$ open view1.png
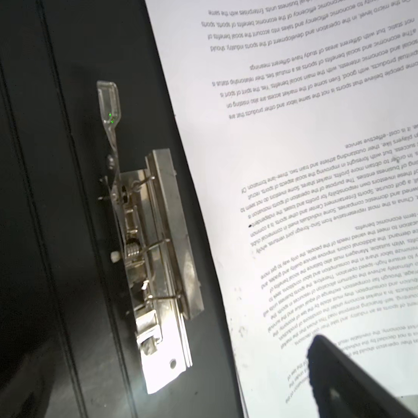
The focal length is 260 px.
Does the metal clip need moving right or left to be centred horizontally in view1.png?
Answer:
Right
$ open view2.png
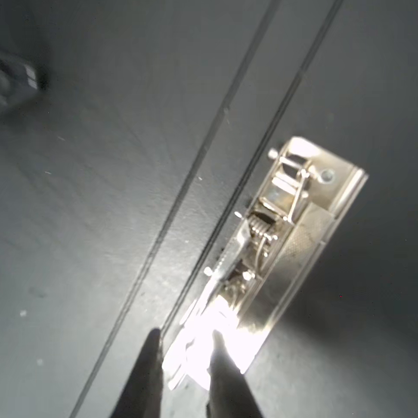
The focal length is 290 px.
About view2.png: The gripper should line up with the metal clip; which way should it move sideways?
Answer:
Right
